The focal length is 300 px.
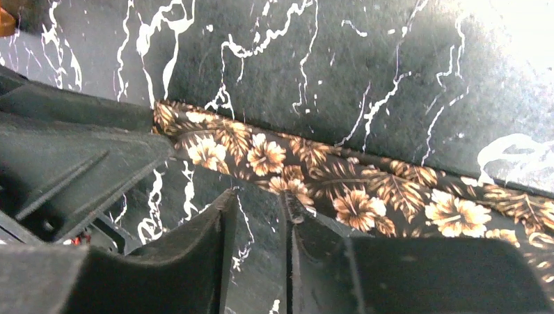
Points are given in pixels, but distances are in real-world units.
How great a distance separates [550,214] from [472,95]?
5.8cm

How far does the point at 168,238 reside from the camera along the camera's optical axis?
0.09 meters

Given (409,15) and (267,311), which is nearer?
(409,15)

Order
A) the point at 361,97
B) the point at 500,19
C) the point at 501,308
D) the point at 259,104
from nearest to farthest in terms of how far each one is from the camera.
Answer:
the point at 501,308 → the point at 500,19 → the point at 361,97 → the point at 259,104

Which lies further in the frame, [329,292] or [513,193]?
[513,193]

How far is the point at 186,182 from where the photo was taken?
0.23 metres

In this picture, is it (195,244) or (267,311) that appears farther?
(267,311)

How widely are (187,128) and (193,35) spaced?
2.22 inches

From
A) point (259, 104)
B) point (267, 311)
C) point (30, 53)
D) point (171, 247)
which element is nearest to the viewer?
point (171, 247)

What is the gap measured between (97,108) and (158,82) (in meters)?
0.04

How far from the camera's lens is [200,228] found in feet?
0.30

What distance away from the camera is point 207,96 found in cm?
19.3

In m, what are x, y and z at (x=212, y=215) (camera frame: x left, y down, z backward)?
(0.023, 0.020, -0.105)

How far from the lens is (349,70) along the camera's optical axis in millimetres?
148

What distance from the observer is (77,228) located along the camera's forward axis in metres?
0.15

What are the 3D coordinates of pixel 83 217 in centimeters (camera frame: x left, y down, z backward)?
(10.3, 3.2, -15.6)

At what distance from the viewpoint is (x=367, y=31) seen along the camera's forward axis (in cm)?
14.0

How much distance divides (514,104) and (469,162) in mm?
29

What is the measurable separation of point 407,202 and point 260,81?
0.10 metres

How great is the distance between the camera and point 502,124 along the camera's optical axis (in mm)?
127

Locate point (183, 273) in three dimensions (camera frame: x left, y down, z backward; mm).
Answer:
(19, 23, -60)

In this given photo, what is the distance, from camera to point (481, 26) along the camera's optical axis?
4.74 inches

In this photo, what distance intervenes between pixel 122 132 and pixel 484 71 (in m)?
0.17
